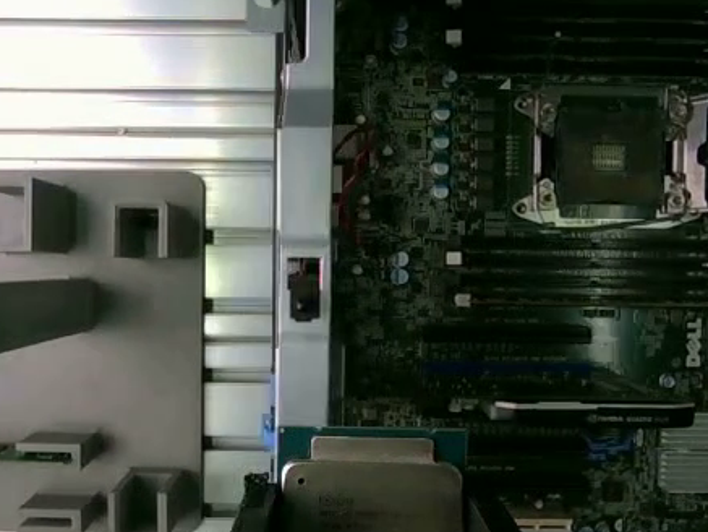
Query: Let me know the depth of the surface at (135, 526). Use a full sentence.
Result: In camera coordinates, the surface at (135, 526) has a depth of 333 mm.
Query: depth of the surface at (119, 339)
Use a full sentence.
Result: Relative to the camera, the surface at (119, 339) sits at a depth of 359 mm.
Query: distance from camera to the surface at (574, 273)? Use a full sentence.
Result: The surface at (574, 273) lies at roughly 350 mm from the camera.
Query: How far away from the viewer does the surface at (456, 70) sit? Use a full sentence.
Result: The range from the camera to the surface at (456, 70) is 347 mm.
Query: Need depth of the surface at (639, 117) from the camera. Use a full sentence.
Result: Seen from the camera, the surface at (639, 117) lies at a depth of 348 mm.
